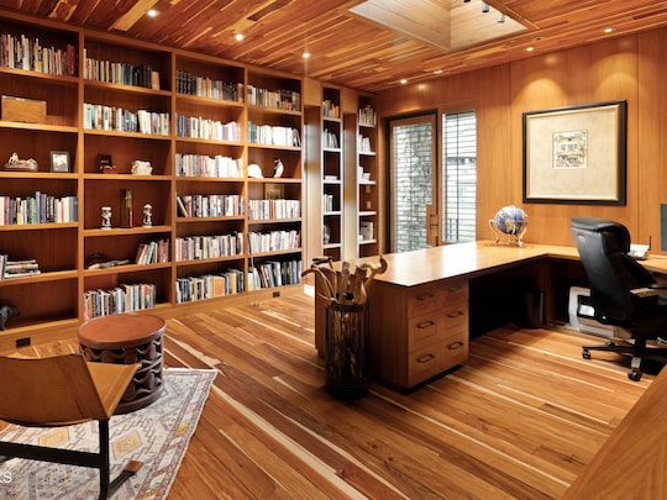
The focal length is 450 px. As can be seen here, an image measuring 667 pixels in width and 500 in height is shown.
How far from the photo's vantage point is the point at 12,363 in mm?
1664

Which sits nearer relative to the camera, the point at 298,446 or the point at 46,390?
the point at 46,390

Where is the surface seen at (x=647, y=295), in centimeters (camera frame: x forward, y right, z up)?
(299, 204, -30)

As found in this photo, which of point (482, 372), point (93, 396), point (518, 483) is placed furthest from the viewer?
point (482, 372)

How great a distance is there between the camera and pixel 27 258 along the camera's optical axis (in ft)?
13.2

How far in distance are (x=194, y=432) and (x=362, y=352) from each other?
41.6 inches

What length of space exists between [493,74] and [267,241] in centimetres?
323

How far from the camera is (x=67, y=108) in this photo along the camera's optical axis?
409 centimetres

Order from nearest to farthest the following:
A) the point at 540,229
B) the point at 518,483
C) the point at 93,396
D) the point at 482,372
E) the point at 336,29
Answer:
1. the point at 93,396
2. the point at 518,483
3. the point at 482,372
4. the point at 336,29
5. the point at 540,229

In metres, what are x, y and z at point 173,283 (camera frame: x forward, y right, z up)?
(4.64, -1.65, -0.34)

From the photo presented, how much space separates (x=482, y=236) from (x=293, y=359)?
10.0 feet

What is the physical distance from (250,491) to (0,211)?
3.23m

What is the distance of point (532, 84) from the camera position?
4.89 metres

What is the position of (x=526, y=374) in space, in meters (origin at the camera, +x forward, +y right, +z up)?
(3.20, 1.35, -0.87)

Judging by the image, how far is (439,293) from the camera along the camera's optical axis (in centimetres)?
305

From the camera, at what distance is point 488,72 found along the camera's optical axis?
5232 mm

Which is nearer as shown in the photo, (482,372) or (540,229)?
(482,372)

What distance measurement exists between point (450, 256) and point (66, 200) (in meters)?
3.40

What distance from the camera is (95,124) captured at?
4116 mm

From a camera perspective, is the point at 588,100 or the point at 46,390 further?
the point at 588,100

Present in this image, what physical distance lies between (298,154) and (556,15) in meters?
3.09

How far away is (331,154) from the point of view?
6.29 meters

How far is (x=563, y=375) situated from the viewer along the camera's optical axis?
3183 mm
